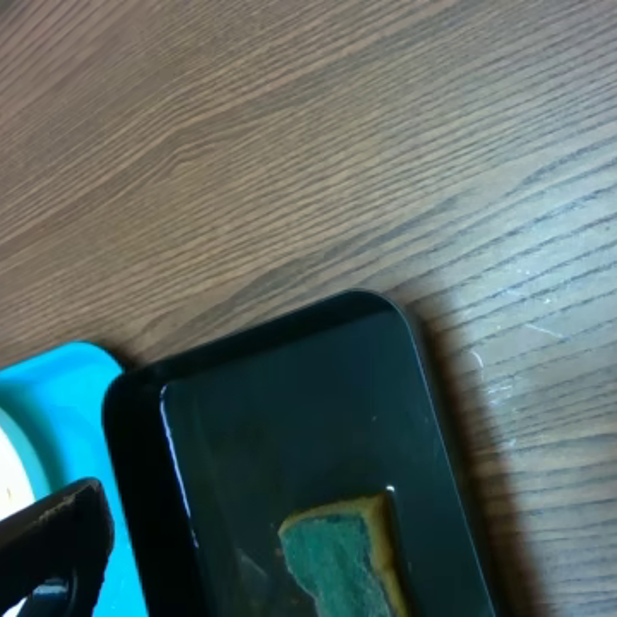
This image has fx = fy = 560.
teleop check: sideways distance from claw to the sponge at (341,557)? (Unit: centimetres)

1.5 to the left

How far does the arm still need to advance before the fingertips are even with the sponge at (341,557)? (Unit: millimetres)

113

